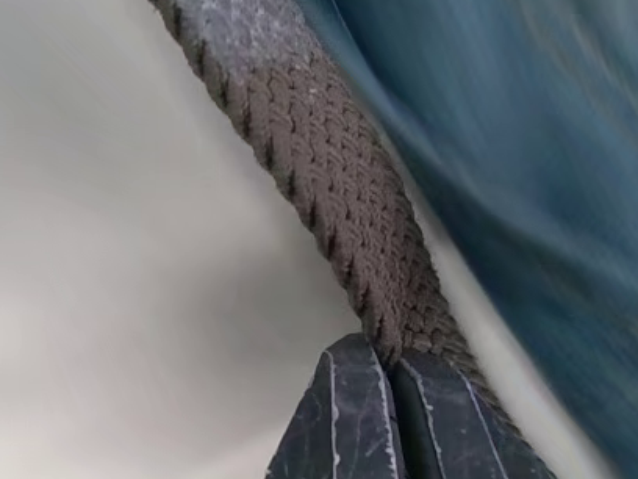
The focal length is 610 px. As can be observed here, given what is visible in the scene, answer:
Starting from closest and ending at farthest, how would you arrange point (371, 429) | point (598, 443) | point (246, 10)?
point (371, 429) → point (246, 10) → point (598, 443)

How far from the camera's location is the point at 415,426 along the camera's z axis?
7.1 centimetres

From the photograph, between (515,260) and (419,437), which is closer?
(419,437)

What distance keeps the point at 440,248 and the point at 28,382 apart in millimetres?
73

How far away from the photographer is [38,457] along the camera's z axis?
0.286 feet

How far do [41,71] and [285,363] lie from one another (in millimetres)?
58

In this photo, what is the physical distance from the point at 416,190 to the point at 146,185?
0.048 m

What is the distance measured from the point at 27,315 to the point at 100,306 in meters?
0.010

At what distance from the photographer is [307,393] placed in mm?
79

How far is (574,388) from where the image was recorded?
121 millimetres

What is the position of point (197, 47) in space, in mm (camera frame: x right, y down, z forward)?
(-17, -27, 91)

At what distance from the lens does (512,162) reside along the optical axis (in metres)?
0.116

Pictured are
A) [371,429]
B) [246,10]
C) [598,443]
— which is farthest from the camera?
[598,443]

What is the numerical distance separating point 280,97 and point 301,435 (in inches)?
2.01

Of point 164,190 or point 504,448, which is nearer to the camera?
point 504,448

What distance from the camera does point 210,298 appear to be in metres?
0.098

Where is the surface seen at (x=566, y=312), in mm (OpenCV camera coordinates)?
(48, 14, 117)

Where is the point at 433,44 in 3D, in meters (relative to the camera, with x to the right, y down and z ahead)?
(0.021, -0.035, 0.113)

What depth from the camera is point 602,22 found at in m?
0.123

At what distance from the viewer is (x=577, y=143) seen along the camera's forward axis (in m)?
0.119

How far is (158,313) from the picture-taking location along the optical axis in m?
0.096

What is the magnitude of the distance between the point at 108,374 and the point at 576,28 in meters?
0.107

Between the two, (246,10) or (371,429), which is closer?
(371,429)
